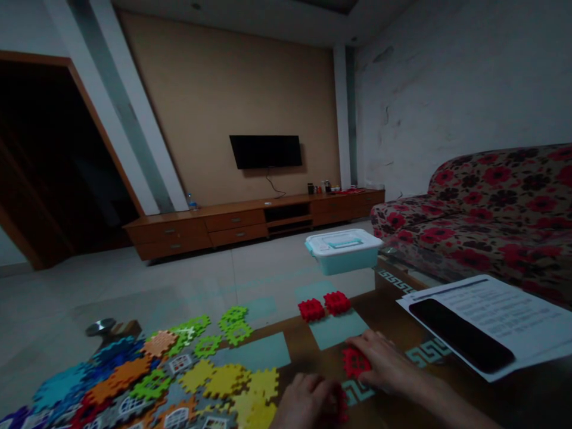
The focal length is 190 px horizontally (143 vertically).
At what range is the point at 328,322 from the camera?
0.46m

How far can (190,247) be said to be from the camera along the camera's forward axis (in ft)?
6.43

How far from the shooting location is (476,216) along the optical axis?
110.8 centimetres

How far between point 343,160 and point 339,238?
2.19 m

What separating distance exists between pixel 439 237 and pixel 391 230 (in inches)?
11.39

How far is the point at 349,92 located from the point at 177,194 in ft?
7.86

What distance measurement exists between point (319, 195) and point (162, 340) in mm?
2321

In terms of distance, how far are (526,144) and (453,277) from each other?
4.270 feet

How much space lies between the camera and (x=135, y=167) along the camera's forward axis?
5.930 feet

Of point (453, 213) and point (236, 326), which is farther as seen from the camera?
point (453, 213)

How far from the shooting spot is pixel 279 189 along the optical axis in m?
2.35

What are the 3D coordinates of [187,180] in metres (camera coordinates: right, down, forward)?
(-0.970, -0.461, 2.058)

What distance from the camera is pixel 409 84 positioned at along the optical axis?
156.6cm

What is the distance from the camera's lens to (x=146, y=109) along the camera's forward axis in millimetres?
1607

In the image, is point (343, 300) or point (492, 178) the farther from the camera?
point (492, 178)

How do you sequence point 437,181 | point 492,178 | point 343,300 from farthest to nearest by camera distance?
1. point 437,181
2. point 492,178
3. point 343,300

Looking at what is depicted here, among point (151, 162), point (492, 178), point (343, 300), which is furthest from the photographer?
point (151, 162)

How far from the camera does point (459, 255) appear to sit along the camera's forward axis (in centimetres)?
78.7

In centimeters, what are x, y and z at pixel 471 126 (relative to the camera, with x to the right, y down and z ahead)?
(147.3, -93.0, 127.7)

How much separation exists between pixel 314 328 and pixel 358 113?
2.73 metres

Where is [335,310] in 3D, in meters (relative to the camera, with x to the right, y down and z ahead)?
(0.125, 0.315, 0.462)

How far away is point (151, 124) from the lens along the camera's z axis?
5.521 feet

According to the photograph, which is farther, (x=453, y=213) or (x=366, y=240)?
(x=453, y=213)
